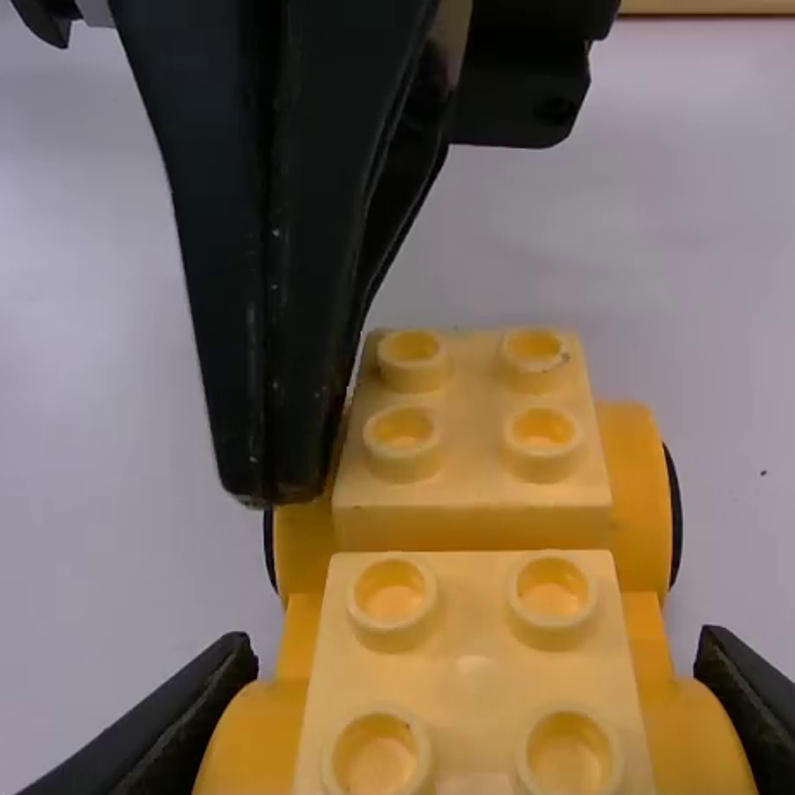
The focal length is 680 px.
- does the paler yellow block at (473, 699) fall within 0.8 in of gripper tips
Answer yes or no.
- No.
